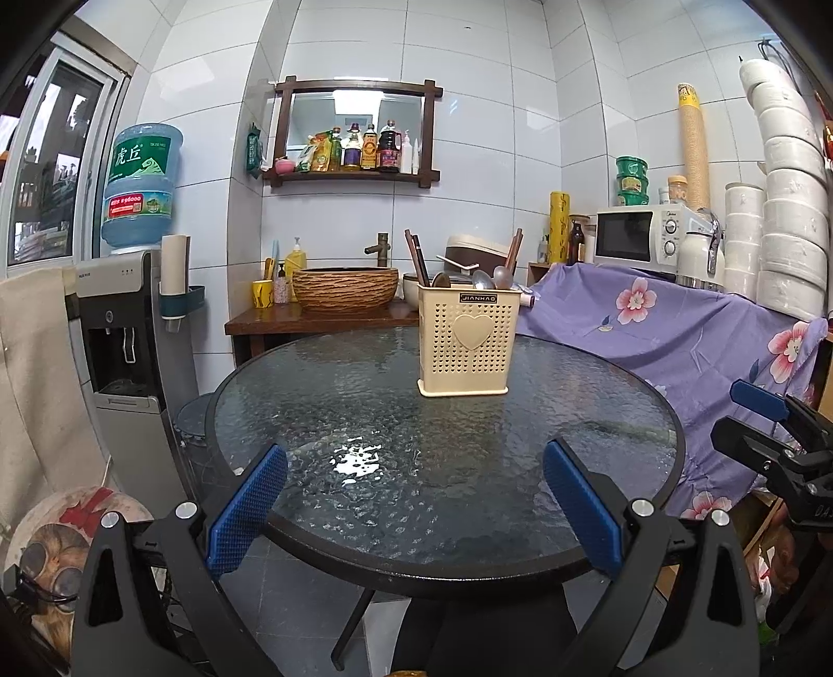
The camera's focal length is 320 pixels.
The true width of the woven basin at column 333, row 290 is 14.3cm.
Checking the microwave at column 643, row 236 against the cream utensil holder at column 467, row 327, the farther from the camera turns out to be the microwave.
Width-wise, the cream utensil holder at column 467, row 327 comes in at 13.7cm.
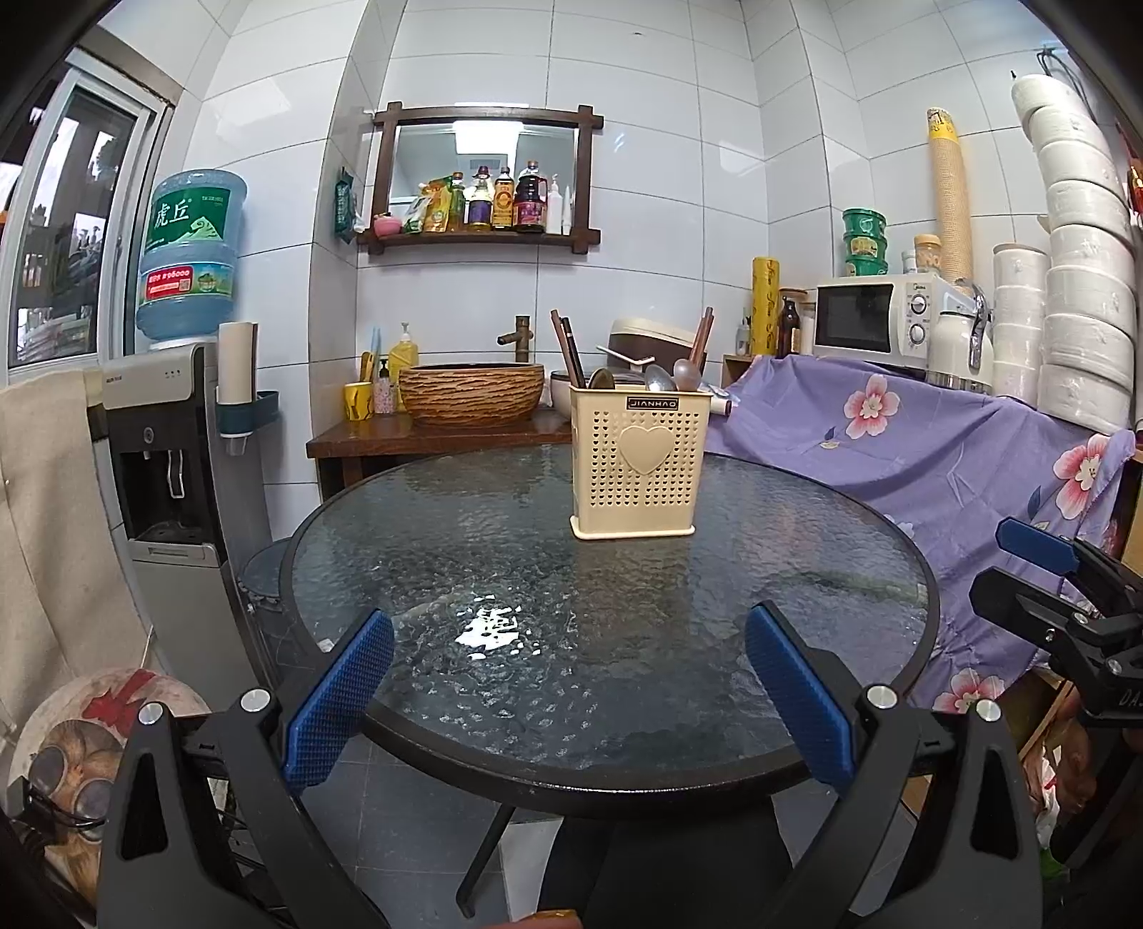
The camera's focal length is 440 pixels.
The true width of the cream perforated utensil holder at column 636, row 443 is 13.7cm.
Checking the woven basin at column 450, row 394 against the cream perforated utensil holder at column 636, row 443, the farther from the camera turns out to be the woven basin.
